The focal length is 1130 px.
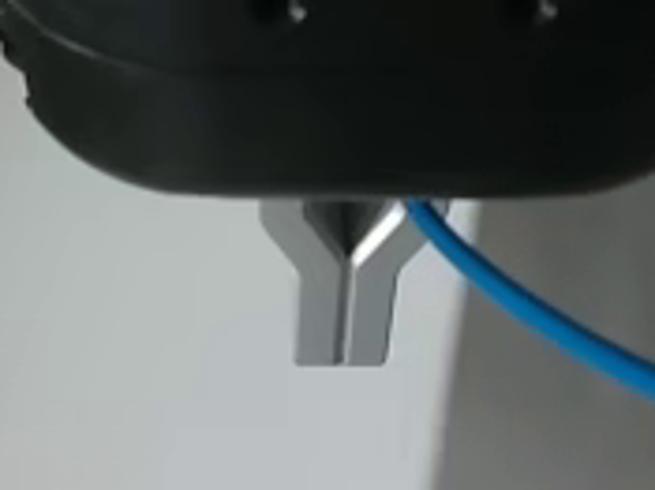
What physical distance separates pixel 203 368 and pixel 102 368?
0.03 meters

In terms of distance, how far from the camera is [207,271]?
29.9 cm

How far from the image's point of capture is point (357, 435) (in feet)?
0.83

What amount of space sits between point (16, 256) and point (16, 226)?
0.01 metres

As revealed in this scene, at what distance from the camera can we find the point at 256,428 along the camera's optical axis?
0.26 m

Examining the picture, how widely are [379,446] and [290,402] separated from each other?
0.086 feet

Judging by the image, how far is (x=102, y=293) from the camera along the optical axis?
0.31m

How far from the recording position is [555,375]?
249mm

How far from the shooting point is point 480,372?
0.26 meters

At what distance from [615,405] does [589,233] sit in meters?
0.05

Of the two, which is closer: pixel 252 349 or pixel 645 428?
pixel 645 428

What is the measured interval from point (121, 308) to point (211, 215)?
3.6 centimetres

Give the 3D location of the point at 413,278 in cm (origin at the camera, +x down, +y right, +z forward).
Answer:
(0.8, 2.1, 27.7)

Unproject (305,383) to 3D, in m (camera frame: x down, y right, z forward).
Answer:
(0.033, -0.005, 0.268)

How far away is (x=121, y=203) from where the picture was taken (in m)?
0.33

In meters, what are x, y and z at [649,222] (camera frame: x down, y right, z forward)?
(-0.005, 0.073, 0.266)

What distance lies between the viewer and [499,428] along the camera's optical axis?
245 mm

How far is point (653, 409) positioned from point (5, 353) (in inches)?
6.59

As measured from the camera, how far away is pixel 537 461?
23.8 cm
